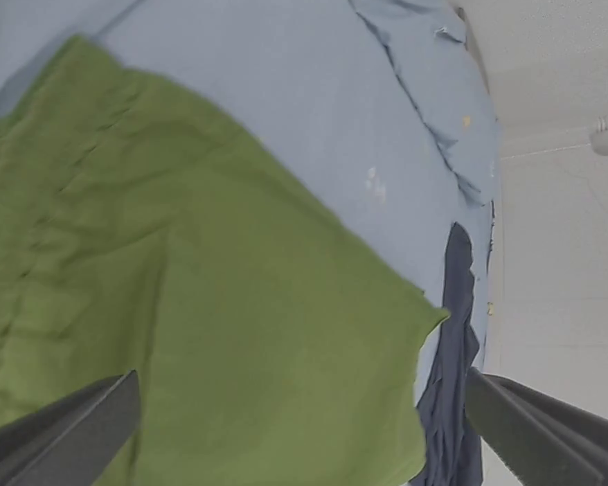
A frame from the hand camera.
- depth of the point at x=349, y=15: 40 centimetres.
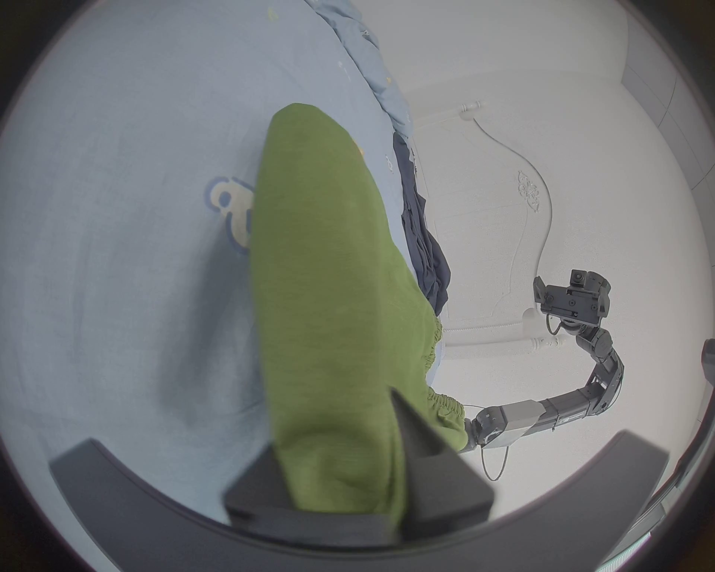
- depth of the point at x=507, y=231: 72 centimetres.
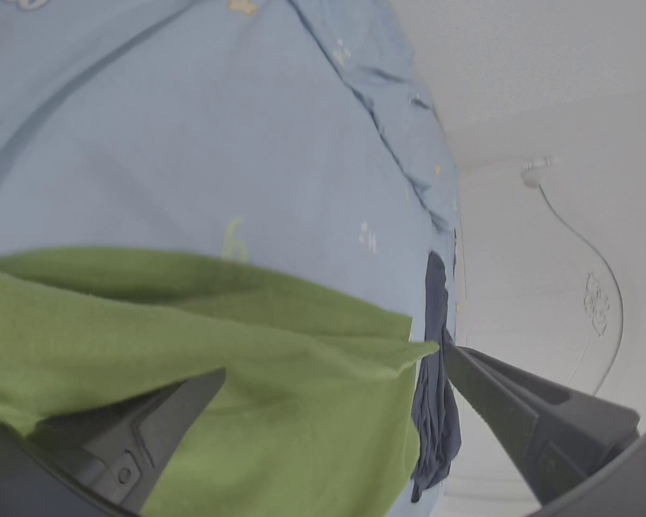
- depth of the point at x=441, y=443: 47 centimetres.
